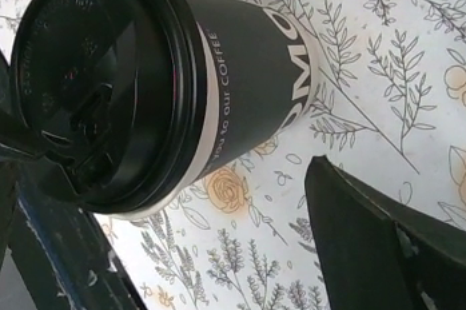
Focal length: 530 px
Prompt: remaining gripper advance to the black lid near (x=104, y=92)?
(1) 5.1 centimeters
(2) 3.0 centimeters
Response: 2

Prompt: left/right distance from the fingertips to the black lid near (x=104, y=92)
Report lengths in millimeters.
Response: Left: 18 millimeters.

